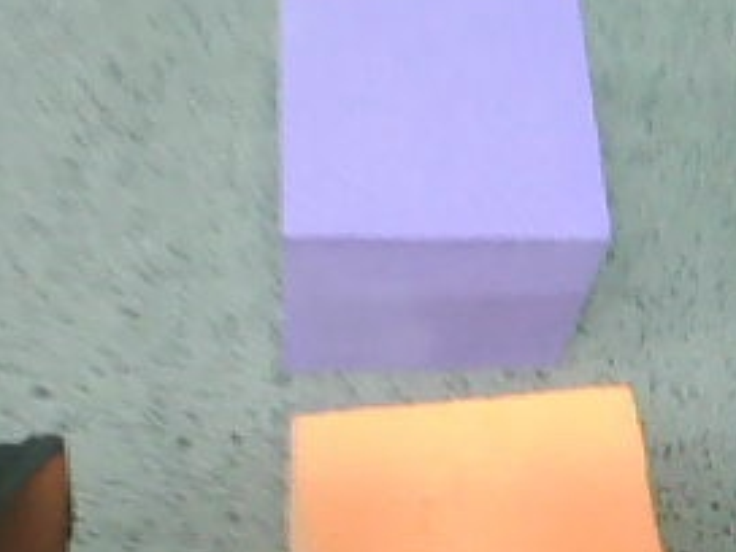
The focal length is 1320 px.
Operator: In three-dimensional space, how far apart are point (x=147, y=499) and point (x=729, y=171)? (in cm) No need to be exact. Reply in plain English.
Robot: The direct distance between point (x=147, y=499) and point (x=729, y=171) works out to 16 cm.
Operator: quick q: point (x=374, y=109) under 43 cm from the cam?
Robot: Yes.
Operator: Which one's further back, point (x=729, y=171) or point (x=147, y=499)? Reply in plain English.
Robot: Of point (x=729, y=171) and point (x=147, y=499), the camera is farther from point (x=729, y=171).
